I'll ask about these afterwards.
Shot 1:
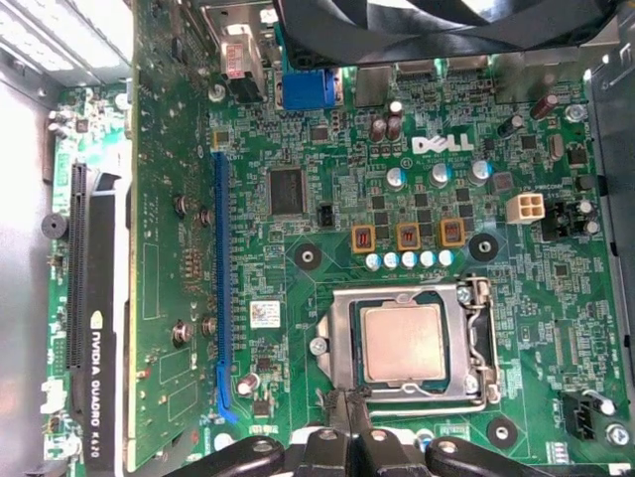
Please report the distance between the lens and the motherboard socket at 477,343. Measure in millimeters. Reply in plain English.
The motherboard socket at 477,343 sits 158mm from the camera.
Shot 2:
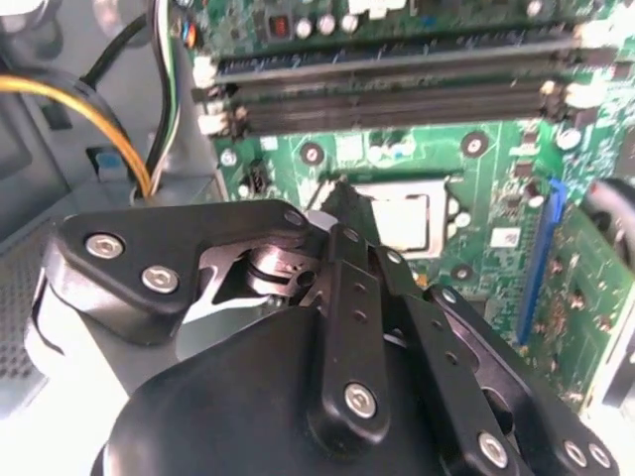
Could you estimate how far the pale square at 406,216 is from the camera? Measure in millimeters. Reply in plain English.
In this image, the depth of the pale square at 406,216 is roughly 196mm.
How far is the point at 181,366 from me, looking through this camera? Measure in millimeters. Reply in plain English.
The point at 181,366 appears at a camera distance of 66mm.
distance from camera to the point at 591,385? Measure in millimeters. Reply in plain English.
The point at 591,385 sits 151mm from the camera.
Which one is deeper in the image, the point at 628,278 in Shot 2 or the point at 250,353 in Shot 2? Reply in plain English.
Looking at the point at 250,353 in Shot 2 and the point at 628,278 in Shot 2, the one further back is the point at 628,278 in Shot 2.
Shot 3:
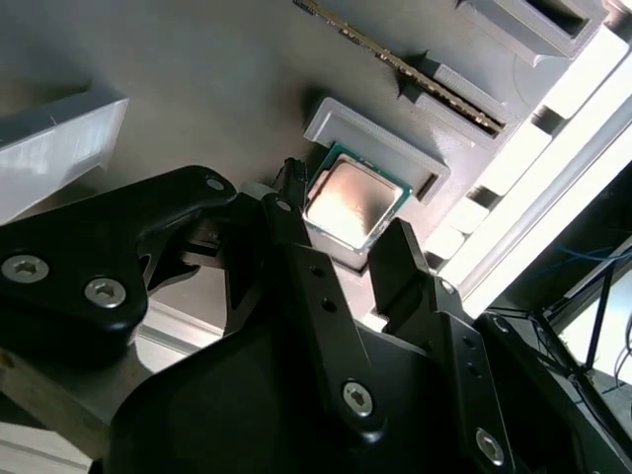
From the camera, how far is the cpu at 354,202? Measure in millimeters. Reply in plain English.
The cpu at 354,202 lies at roughly 159mm from the camera.
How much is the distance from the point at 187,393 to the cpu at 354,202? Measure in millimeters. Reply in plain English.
Going straight from the point at 187,393 to the cpu at 354,202 covers 111mm.
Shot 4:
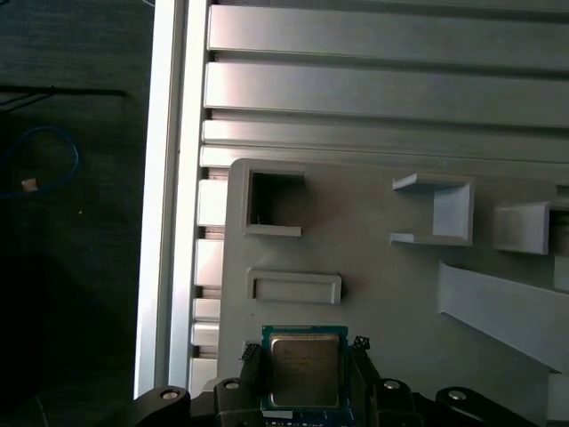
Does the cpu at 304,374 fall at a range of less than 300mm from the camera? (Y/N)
Y
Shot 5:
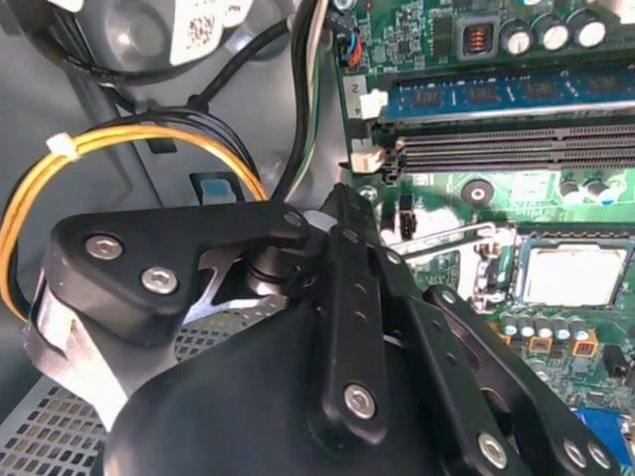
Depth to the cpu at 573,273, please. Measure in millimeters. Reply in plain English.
From the look of it, the cpu at 573,273 is 155mm from the camera.
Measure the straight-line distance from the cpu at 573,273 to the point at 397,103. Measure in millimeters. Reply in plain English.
Straight-line distance, the cpu at 573,273 to the point at 397,103: 103mm.
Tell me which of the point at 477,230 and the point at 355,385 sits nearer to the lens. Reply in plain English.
The point at 477,230 and the point at 355,385 differ in depth, and the closer of them is the point at 355,385.
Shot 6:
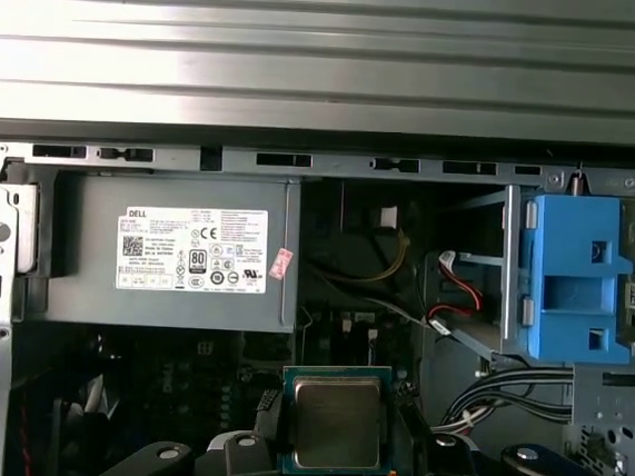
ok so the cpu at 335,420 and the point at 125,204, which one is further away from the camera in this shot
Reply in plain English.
Out of the cpu at 335,420 and the point at 125,204, the one further from the camera is the point at 125,204.
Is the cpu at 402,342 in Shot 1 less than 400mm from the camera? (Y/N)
Y
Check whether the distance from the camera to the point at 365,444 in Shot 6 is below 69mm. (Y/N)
N
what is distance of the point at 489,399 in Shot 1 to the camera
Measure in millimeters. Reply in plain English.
Along the camera's viewing axis, the point at 489,399 in Shot 1 is 155mm out.
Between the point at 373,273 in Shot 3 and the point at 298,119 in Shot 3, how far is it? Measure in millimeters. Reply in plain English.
The Euclidean distance from the point at 298,119 in Shot 3 to the point at 373,273 in Shot 3 measures 68mm.
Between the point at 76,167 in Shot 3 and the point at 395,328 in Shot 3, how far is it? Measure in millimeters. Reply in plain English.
Taking depth into account, the point at 395,328 in Shot 3 and the point at 76,167 in Shot 3 are 129mm apart.
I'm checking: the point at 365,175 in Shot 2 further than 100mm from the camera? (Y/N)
Y
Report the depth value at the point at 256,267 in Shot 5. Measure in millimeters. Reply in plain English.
The estimated depth of the point at 256,267 in Shot 5 from the camera is 113mm.
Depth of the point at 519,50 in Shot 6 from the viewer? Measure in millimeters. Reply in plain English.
From the lens, the point at 519,50 in Shot 6 is about 387mm away.
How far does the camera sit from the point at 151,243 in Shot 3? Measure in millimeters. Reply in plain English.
The scene depth at the point at 151,243 in Shot 3 is 90mm.
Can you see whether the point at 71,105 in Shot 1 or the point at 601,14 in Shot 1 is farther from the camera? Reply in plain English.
Of the point at 71,105 in Shot 1 and the point at 601,14 in Shot 1, the more distant from the viewpoint is the point at 71,105 in Shot 1.
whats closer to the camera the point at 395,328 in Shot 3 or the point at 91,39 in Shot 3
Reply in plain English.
Of the point at 395,328 in Shot 3 and the point at 91,39 in Shot 3, the one in front from the camera's view is the point at 395,328 in Shot 3.
